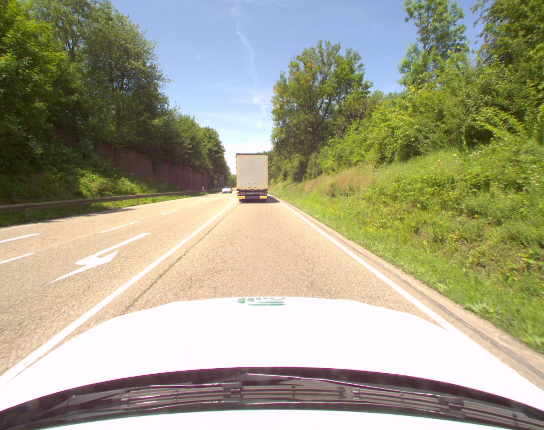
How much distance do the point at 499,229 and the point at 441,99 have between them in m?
9.06

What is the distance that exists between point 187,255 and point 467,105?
1046 cm

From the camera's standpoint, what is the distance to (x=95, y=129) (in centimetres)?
2801

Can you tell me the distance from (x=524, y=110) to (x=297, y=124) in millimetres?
34191

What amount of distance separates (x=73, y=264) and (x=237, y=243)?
3.63 meters

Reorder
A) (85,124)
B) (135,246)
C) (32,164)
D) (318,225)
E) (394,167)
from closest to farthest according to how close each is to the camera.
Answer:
1. (135,246)
2. (318,225)
3. (394,167)
4. (32,164)
5. (85,124)

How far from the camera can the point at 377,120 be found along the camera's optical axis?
22.7 metres

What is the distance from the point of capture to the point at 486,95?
32.8 feet

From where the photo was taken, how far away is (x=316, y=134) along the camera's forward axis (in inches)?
1637

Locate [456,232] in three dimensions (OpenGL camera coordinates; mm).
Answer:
(3950, -332, -6843)

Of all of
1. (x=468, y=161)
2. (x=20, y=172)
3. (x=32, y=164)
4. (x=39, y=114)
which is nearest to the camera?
(x=468, y=161)

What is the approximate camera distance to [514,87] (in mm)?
9187

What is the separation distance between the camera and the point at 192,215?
15.0 metres

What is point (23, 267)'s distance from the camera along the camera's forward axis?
5629 mm

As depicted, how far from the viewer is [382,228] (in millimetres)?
9230

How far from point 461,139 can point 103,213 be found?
56.1ft

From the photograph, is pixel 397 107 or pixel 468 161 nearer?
pixel 468 161

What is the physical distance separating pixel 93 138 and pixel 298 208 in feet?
73.1

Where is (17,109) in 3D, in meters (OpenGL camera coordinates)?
(-12.14, 4.92, -13.49)

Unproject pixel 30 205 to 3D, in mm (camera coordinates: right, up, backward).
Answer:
(-10859, 426, -13208)

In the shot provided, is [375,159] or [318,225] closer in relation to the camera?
[318,225]

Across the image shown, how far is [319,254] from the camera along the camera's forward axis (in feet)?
22.0
